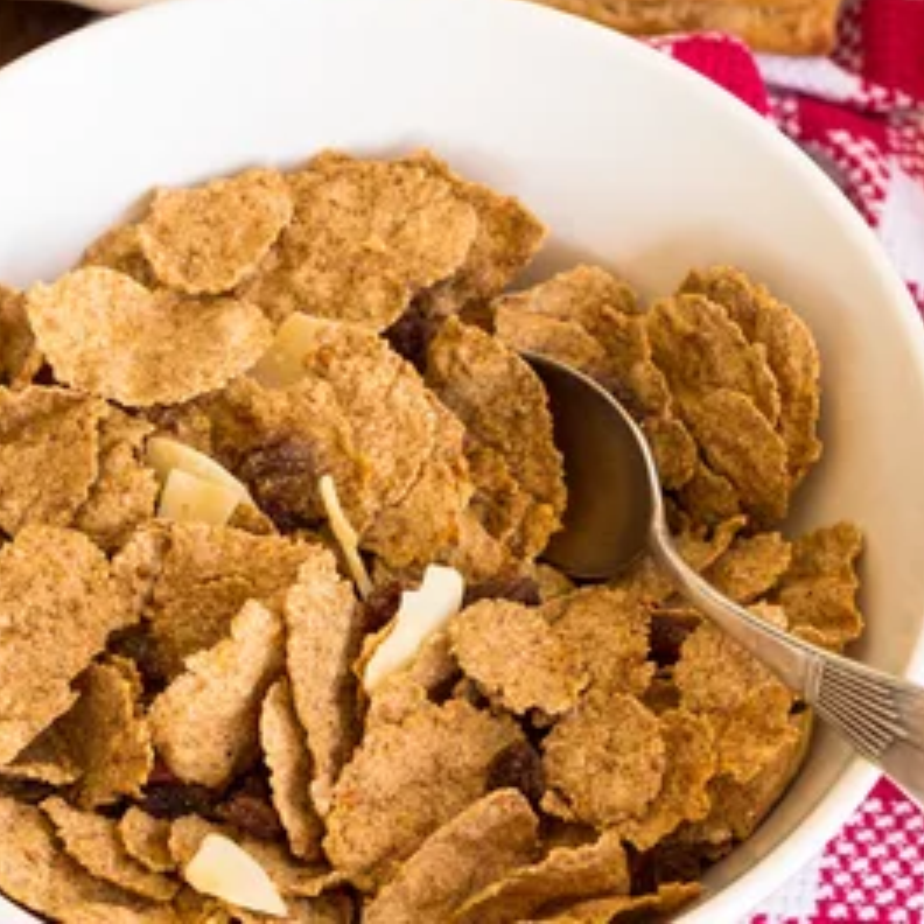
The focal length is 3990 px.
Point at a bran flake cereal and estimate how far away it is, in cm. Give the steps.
Location: (141, 337)
Edges: (29, 316), (267, 348)
Span in the image = sqrt((267 - 29)^2 + (348 - 316)^2) = 240 px
True span ≈ 3.4 cm
Distance from the camera = focal length * true span / span in the image = 3990 * 3.4 / 240 = 56.5 cm
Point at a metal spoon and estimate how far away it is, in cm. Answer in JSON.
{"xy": [827, 680], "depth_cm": 53.8}
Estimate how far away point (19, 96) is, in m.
0.564
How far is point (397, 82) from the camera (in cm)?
59.0
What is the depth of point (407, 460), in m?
0.561
